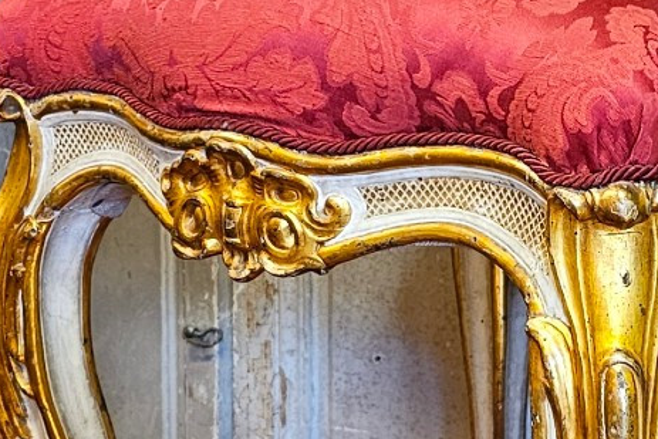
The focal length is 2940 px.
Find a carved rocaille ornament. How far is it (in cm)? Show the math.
Location: (247, 212)
Edges: (162, 183), (330, 239)
Apparent size = √((330 − 162)² + (239 − 183)²) = 177 px
Physical size ≈ 9.1 cm
Distance = focal length × physical size / apparent size = 2940 × 9.1 / 177 = 151.2 cm
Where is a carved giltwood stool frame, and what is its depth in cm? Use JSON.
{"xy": [579, 389], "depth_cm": 141.6}
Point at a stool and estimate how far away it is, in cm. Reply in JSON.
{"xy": [546, 176], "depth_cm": 142.2}
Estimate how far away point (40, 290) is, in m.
1.625
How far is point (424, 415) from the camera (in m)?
2.259
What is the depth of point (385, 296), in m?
2.259
